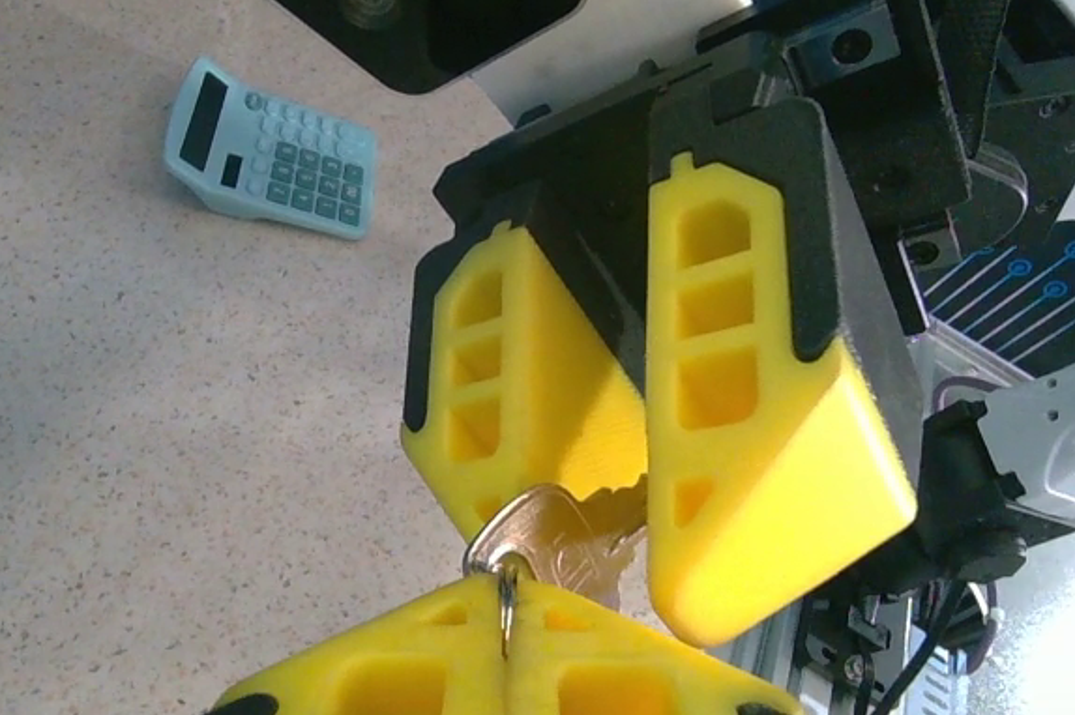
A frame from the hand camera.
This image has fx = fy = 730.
<question>If this photo is mirrored horizontally, which side of the pale blue-grey calculator will the silver key at 555,543 be on, right or left?</question>
<answer>left</answer>
<question>If you tore the picture into two strips with a vertical tear separating the pale blue-grey calculator from the silver key at 555,543, which strip would the silver key at 555,543 be on, the left or right strip?</question>
<answer>right</answer>
<question>If you spun the picture half a turn, which of the pale blue-grey calculator or the silver key at 555,543 would sit lower in the frame?</question>
<answer>the pale blue-grey calculator</answer>
<question>A laser rangefinder at the camera fires one pulse that strikes both the pale blue-grey calculator and the silver key at 555,543. Does the reflection off the pale blue-grey calculator come back later?</question>
<answer>yes</answer>
<question>Which direction should the silver key at 555,543 be pushed, away from the camera or toward the camera, so it ends up the same distance from the lens as the pale blue-grey calculator?</question>
<answer>away from the camera</answer>
